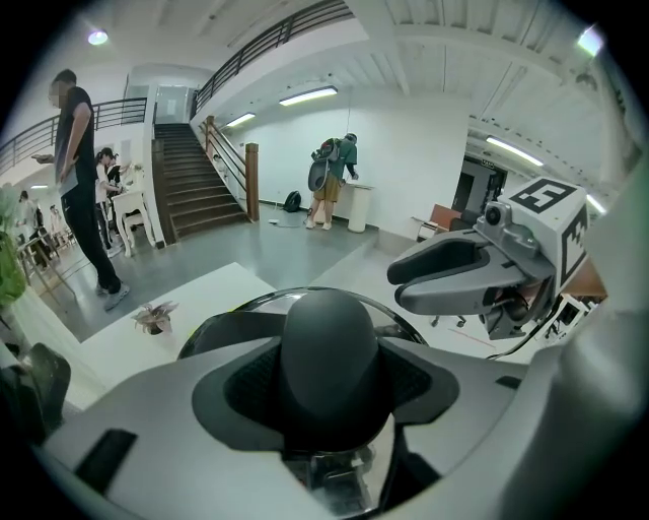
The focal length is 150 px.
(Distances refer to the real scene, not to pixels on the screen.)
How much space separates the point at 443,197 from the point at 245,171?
3.121 metres

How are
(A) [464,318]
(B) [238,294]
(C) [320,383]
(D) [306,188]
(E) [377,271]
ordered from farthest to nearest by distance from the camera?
(D) [306,188], (E) [377,271], (A) [464,318], (B) [238,294], (C) [320,383]

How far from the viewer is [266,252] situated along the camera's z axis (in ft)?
5.227

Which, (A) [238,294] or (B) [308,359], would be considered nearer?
(B) [308,359]

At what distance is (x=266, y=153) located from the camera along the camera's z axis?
3235 mm

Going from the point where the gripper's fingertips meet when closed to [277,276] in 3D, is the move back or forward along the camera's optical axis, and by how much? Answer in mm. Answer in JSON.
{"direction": "forward", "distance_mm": 1154}

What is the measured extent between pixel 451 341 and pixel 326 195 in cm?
237.8

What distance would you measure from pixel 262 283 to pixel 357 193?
223.0 cm

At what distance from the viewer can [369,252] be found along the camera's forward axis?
243.6 centimetres

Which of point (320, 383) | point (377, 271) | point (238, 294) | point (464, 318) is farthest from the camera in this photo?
point (377, 271)

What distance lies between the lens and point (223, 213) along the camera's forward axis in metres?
2.242

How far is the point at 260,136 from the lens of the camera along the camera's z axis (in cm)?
312.2

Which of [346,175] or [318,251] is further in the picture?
[346,175]

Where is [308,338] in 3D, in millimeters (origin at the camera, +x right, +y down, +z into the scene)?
(-12, 49, 94)

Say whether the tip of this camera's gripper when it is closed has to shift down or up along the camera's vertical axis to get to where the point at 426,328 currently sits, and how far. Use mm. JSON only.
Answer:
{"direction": "down", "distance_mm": 560}

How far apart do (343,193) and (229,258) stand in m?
2.203

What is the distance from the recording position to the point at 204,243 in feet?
5.302

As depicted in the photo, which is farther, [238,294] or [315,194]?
[315,194]

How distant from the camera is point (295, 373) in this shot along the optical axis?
79 millimetres

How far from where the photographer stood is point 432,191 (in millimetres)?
1975

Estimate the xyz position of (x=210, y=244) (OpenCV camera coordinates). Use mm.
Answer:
(-1434, -231, 1621)

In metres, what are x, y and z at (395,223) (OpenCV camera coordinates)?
(1.178, -0.666, 2.449)

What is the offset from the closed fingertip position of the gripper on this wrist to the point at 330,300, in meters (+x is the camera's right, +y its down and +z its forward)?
(-0.006, -0.026, 0.003)

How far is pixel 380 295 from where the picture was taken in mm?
1608

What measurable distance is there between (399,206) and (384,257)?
0.886 meters

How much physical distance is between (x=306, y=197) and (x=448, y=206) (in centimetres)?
267.6

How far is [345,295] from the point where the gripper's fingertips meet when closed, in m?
0.030
